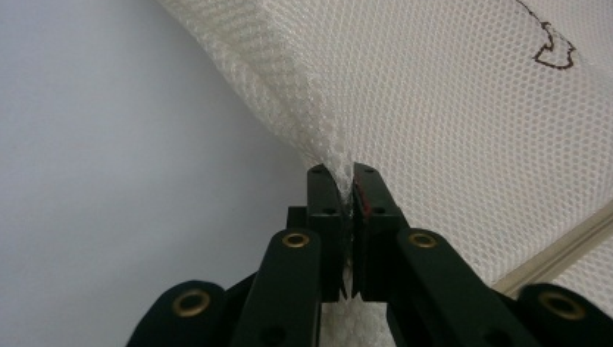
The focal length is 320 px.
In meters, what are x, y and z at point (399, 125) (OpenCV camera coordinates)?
(0.053, -0.027, 0.181)

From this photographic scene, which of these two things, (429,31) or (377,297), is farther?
(429,31)

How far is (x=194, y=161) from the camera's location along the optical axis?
6.13 inches

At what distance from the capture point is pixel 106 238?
136 mm

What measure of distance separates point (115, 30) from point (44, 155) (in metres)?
0.080

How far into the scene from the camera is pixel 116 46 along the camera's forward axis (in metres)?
0.174

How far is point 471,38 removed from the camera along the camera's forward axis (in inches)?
8.22

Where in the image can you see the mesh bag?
(452,106)

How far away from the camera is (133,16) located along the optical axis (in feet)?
0.601

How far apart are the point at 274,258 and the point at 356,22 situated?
0.175m

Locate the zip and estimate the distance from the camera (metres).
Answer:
(562, 244), 0.171 metres

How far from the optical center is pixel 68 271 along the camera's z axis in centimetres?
12.9

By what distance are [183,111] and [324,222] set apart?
0.386 feet

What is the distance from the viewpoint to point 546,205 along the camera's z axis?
0.586 feet

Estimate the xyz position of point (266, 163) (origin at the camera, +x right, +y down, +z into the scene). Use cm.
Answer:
(-2.0, -0.5, 16.1)

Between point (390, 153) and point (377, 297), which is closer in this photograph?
point (377, 297)

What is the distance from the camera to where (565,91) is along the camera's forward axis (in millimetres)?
201

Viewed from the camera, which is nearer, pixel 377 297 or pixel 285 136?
pixel 377 297

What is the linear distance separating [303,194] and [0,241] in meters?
0.127

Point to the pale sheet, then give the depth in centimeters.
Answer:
(108, 178), 14.6 centimeters
